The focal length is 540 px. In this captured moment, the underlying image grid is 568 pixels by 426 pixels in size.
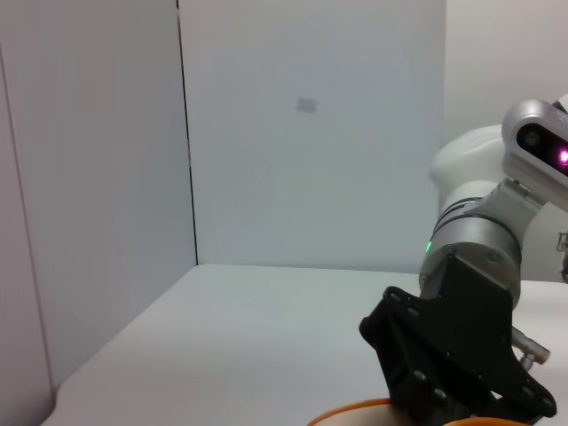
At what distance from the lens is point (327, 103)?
2.733 ft

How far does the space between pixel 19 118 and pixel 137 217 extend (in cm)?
24.3

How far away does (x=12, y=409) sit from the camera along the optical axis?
1.636 ft

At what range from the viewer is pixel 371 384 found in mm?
558

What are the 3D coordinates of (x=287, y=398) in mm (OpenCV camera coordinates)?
(10, 182, 537)

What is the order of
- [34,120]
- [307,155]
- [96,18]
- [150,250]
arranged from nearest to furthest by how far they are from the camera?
[34,120] < [96,18] < [150,250] < [307,155]

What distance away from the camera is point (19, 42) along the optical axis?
501 mm

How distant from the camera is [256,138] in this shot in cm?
86.6

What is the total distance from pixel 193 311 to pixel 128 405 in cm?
21.8

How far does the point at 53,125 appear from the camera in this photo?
0.551 m

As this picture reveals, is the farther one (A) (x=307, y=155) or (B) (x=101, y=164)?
(A) (x=307, y=155)

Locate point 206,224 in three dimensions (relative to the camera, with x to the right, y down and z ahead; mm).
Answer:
(-122, 15, 917)

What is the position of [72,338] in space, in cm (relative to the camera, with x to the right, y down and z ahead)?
(-22.1, 13.3, 58.7)

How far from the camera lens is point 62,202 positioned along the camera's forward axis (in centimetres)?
56.6

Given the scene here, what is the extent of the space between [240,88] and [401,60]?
9.73 inches

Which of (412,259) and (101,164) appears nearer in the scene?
(101,164)

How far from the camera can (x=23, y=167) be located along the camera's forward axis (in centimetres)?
50.8

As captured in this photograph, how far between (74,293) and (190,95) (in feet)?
1.318

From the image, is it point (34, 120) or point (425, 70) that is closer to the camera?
point (34, 120)

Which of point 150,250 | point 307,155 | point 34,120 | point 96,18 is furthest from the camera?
point 307,155

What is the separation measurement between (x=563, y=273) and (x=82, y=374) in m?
0.705

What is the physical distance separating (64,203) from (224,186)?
0.355 m

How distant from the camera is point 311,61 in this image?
0.823 meters
